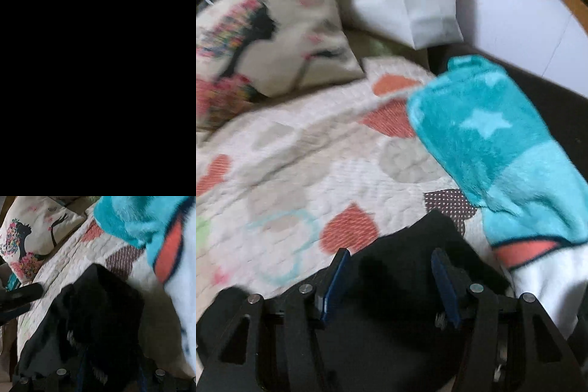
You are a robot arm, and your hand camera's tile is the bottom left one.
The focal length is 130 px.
In terms of distance to the camera, between the point at (70, 381) and the point at (145, 341) the larger belongs to the point at (145, 341).
Between the point at (14, 298) and the point at (176, 257), the object deeper in the scene is the point at (14, 298).
As the crow flies, the point at (93, 257) to the point at (145, 219) is 151mm.
The estimated distance from the point at (70, 381) to the point at (176, 257) is 113mm.
From the point at (145, 341) to the point at (14, 298) it is 133mm.
